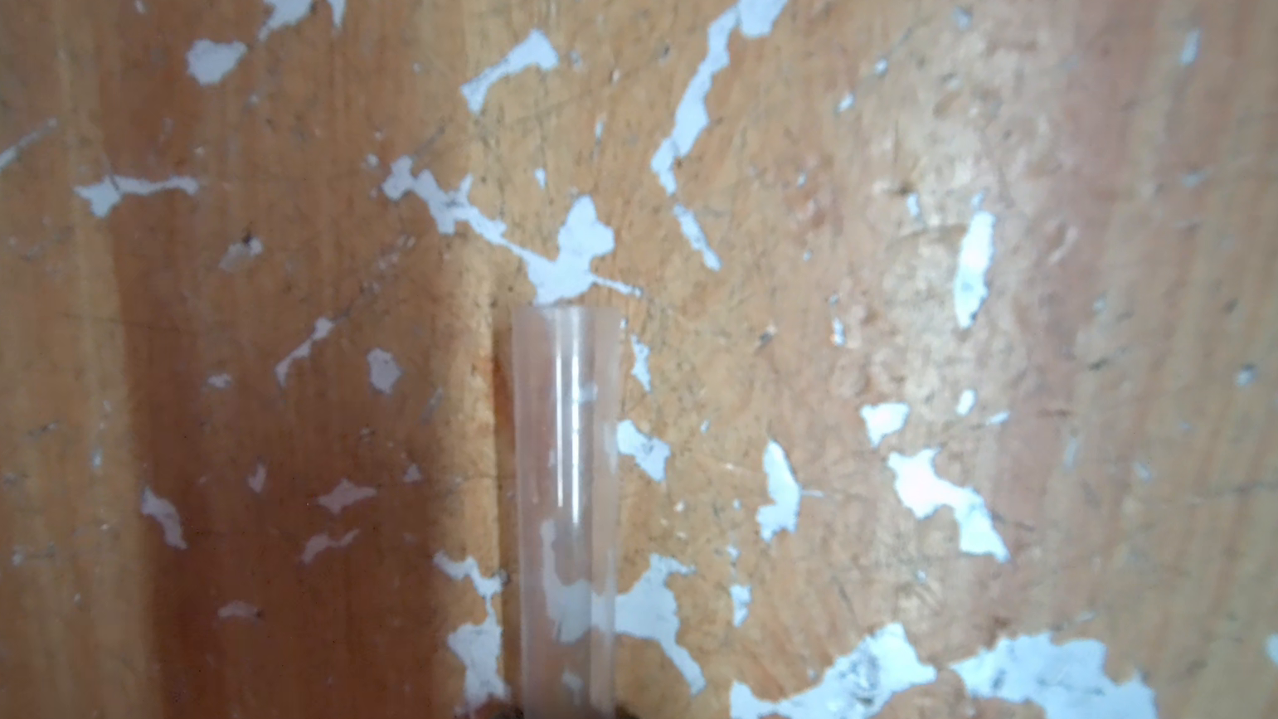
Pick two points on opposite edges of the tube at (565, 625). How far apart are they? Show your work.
Physical span ≈ 1.5 cm
Edge pixels: (521, 625), (614, 625)
Span in the image = 614 − 521 = 93 px
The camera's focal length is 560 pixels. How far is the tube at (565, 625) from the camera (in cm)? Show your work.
Depth = focal length × physical span ÷ span in the image = 560 × 1.5 ÷ 93 = 9.0 cm
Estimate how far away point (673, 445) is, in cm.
8.9
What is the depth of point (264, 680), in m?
0.103
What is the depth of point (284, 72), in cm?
8.6
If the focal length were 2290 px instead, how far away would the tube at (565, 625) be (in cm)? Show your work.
Depth = focal length × physical span ÷ span in the image = 2290 × 1.5 ÷ 93 = 36.9 cm
